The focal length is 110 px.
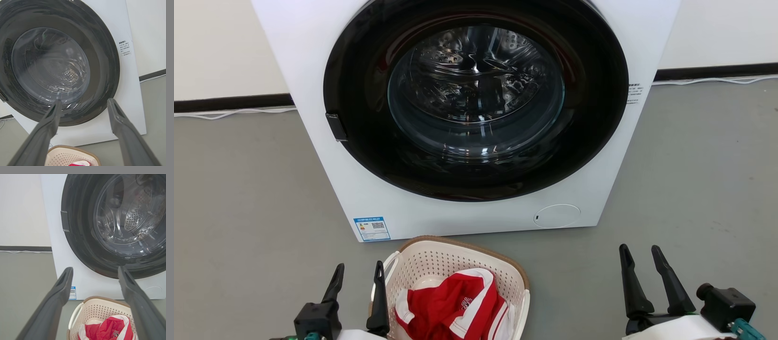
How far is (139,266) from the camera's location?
0.439 m

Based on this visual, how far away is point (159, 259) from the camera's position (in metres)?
0.408

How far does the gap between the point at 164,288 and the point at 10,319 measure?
792 mm

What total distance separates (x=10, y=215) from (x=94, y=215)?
0.863 m

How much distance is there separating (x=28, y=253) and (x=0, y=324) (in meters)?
0.618

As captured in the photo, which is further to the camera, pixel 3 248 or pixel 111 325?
pixel 3 248

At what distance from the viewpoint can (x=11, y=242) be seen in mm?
1110

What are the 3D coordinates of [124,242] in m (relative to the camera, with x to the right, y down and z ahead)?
(0.169, -0.061, 0.450)

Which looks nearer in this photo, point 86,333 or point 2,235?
point 86,333

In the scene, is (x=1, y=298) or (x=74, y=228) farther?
(x=1, y=298)

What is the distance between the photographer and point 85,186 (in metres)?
0.314

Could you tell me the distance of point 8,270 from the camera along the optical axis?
0.891m

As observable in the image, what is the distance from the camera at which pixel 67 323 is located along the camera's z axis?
0.550 m

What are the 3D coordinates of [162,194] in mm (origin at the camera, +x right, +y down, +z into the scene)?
(265, -209, 334)

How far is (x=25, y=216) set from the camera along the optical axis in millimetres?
952

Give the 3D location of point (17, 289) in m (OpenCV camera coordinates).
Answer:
(-0.406, 0.200, 0.747)

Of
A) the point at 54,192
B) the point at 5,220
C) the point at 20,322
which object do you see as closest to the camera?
the point at 54,192

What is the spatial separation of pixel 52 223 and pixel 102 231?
0.181m

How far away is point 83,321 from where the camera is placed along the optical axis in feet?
1.634

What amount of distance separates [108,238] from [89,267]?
14.1 cm

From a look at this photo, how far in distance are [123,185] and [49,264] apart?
0.772m

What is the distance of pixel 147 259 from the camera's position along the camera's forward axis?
0.421 metres

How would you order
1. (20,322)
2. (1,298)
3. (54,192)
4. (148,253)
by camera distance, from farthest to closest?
(1,298)
(20,322)
(148,253)
(54,192)
